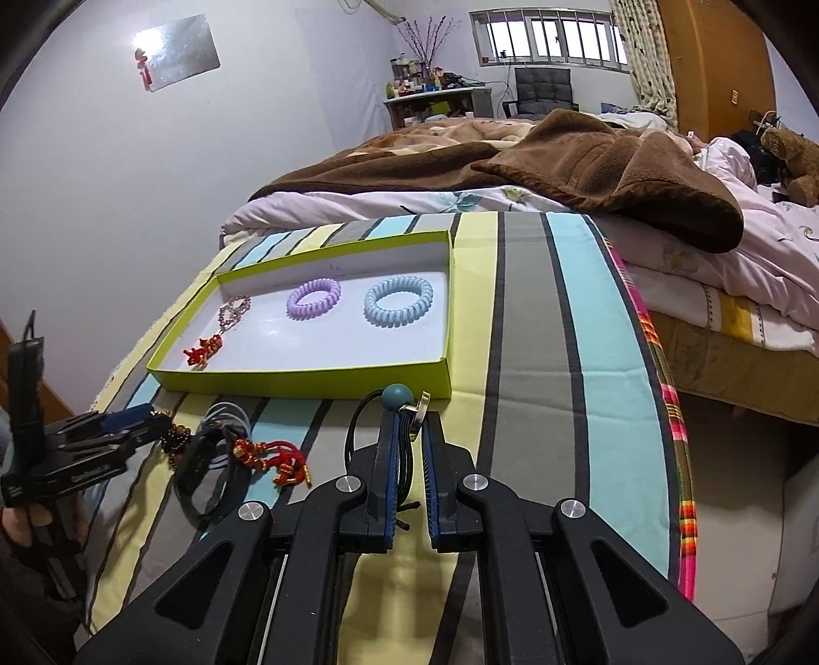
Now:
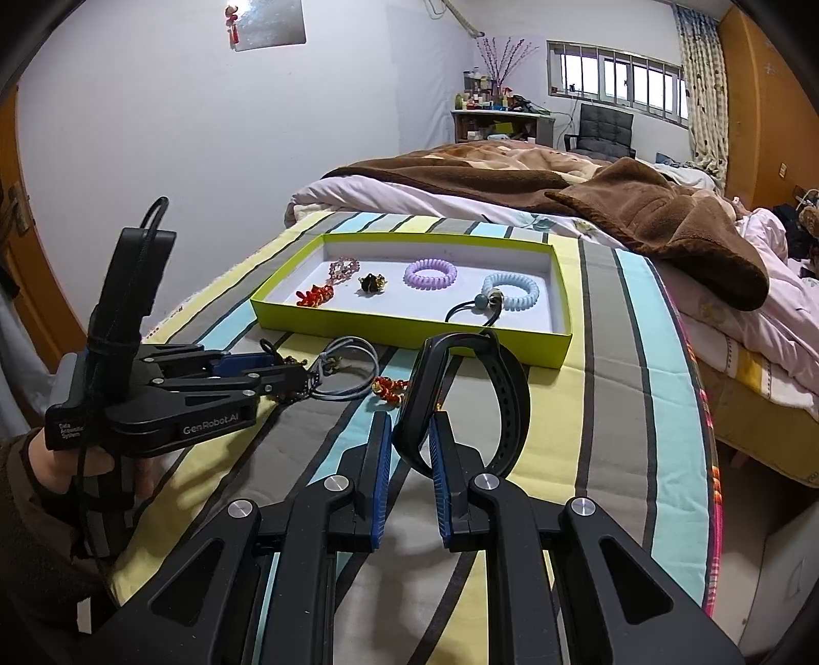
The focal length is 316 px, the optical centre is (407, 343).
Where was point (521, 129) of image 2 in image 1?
[458, 105]
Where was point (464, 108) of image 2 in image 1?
[396, 96]
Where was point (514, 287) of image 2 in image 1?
[405, 293]
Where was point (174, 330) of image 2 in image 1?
[108, 402]
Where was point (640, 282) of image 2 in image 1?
[576, 249]
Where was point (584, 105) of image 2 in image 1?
[517, 69]
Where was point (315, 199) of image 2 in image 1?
[241, 226]
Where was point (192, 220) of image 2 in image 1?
[140, 269]
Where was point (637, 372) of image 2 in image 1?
[564, 383]
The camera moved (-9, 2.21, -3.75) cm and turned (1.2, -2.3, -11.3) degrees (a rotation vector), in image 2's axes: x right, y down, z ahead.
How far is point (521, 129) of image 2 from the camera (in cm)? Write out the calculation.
Same point in image 1: (458, 105)
Lens distortion: too large to triangulate
Depth by eye ≈ 196.1 cm
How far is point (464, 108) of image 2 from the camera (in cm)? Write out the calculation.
Same point in image 1: (396, 96)
Lens distortion: too large to triangulate
Depth by eye ≈ 197.9 cm
